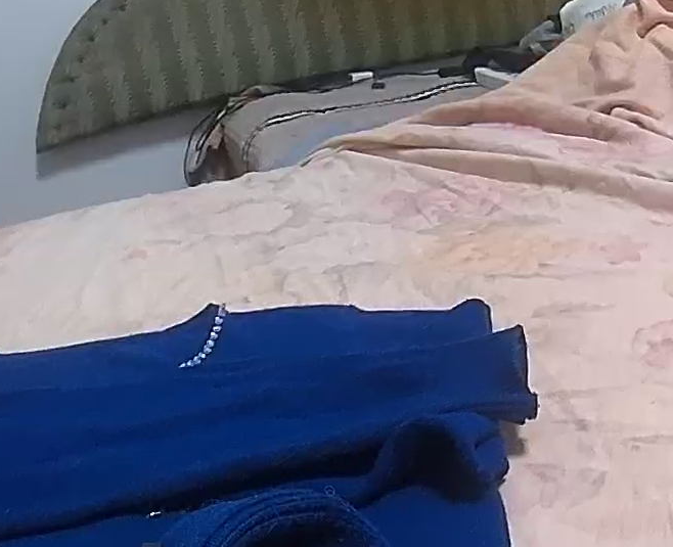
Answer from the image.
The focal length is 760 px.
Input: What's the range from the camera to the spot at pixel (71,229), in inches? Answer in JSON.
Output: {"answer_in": 30.8}
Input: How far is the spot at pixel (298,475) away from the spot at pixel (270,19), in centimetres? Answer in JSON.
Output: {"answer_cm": 138.7}
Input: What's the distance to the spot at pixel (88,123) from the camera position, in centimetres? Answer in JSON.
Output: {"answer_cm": 152.7}
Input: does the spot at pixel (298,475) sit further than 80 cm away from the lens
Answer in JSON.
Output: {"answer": false}
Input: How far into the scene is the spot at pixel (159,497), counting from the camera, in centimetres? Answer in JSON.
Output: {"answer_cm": 31.9}
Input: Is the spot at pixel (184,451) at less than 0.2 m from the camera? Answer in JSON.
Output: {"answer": false}
